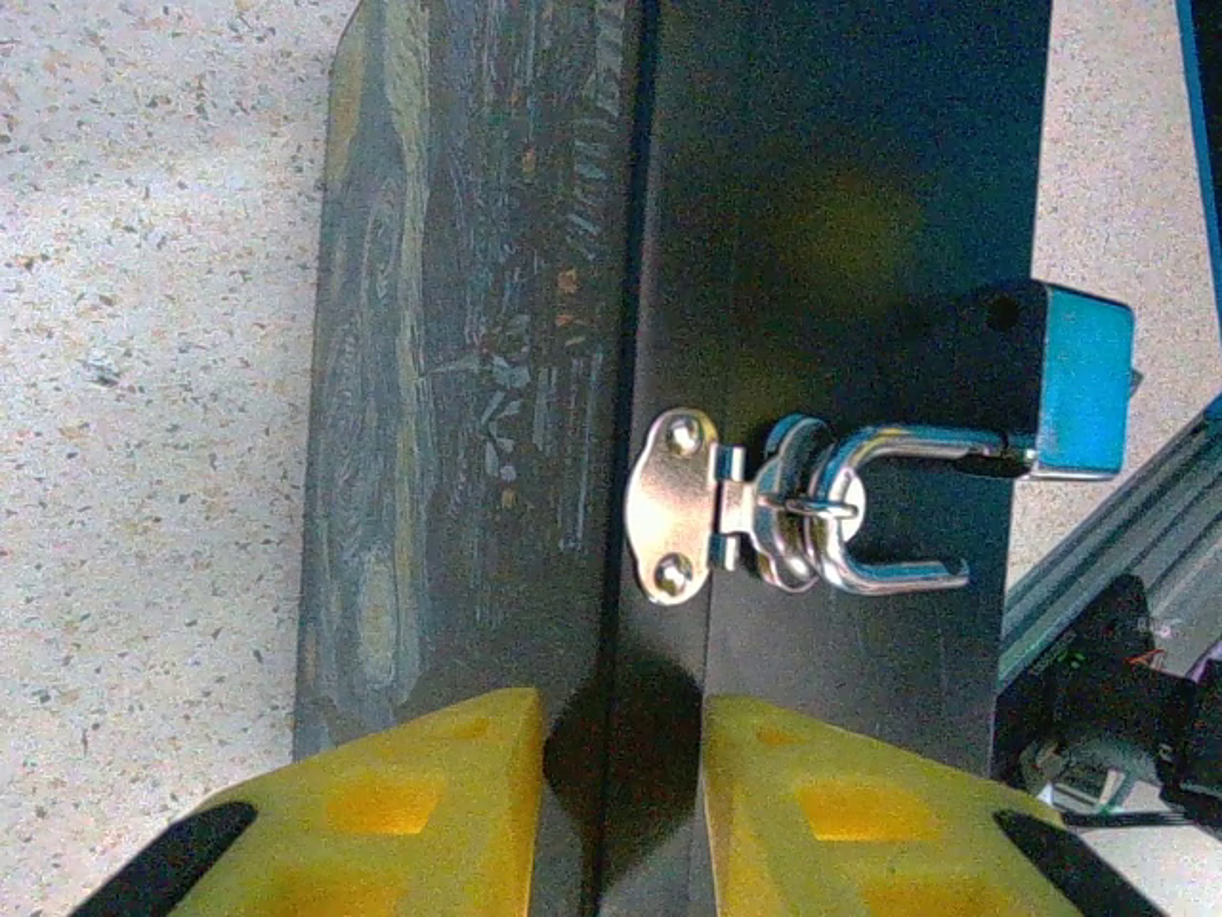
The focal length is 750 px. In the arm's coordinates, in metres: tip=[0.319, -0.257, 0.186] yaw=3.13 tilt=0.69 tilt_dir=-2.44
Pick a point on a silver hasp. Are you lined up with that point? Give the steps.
Silver hasp: pixel (684, 505)
Going straight down, the gripper lands at: (620, 730)
Error right in the image ~ 0.002 m
Error up in the image ~ 0.029 m
Image right, in the arm's axes = (cos(yaw), sin(yaw)) = (cos(3.13), sin(3.13)) = (-1.000, 0.012)
Image up, in the arm's axes = (-sin(yaw), cos(yaw)) = (-0.012, -1.000)
Move = error right * image right + error up * image up = 0.002 * (-1.000, 0.012) + 0.029 * (-0.012, -1.000) = (-0.002, -0.029) m
Target = tip + move = (0.319, -0.257) + (-0.002, -0.029) = (0.317, -0.286) m
Distance to move = sqrt((-0.002)**2 + (-0.029)**2) = 0.029 m
Lined up (within 0.02 m)? 0.029 >= 0.02, so no
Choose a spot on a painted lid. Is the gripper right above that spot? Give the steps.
Painted lid: pixel (468, 363)
Going straight down, the gripper lands at: (620, 730)
Error right in the image ~ -0.007 m
Error up in the image ~ 0.048 m
Image right, in the arm's axes = (cos(yaw), sin(yaw)) = (cos(3.13), sin(3.13)) = (-1.000, 0.012)
Image up, in the arm's axes = (-sin(yaw), cos(yaw)) = (-0.012, -1.000)
Move = error right * image right + error up * image up = -0.007 * (-1.000, 0.012) + 0.048 * (-0.012, -1.000) = (0.006, -0.048) m
Target = tip + move = (0.319, -0.257) + (0.006, -0.048) = (0.325, -0.305) m
Distance to move = sqrt(0.006**2 + (-0.048)**2) = 0.048 m
Lined up (within 0.02 m)? 0.048 >= 0.02, so no
